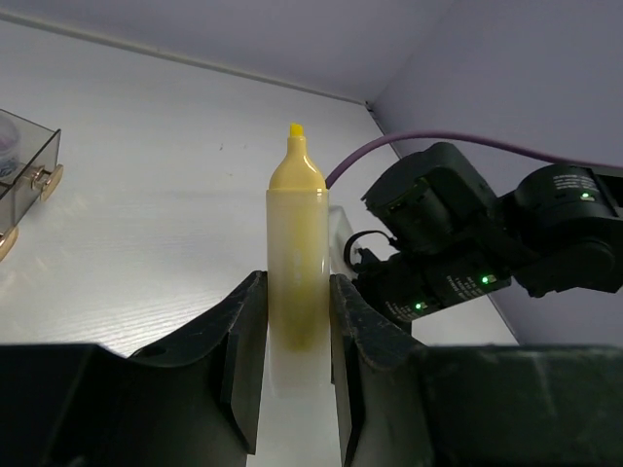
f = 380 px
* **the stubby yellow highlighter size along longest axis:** 4.1 inches
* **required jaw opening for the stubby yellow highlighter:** 0.9 inches
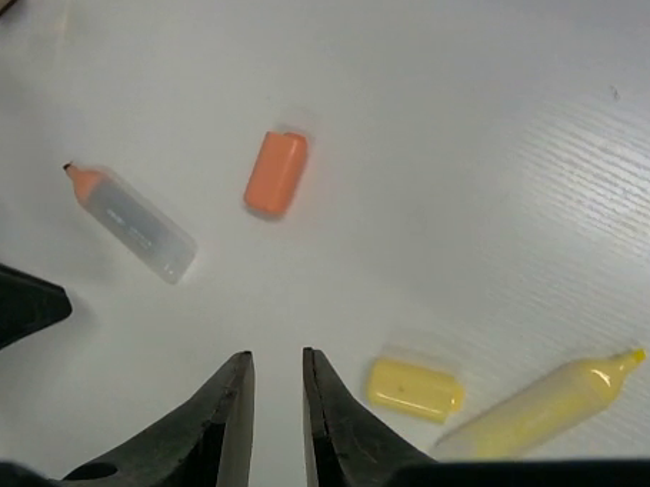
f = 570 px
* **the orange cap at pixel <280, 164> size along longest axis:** 1.7 inches
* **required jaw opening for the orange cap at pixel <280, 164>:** 0.9 inches
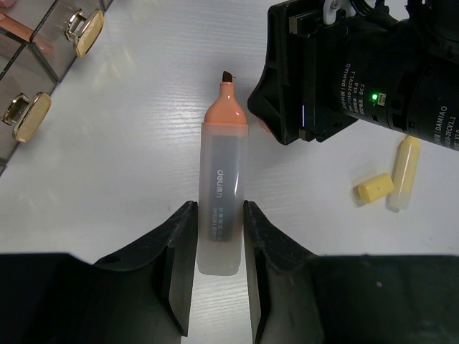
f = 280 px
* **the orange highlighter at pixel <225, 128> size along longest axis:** 4.1 inches
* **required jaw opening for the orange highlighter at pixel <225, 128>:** 0.9 inches
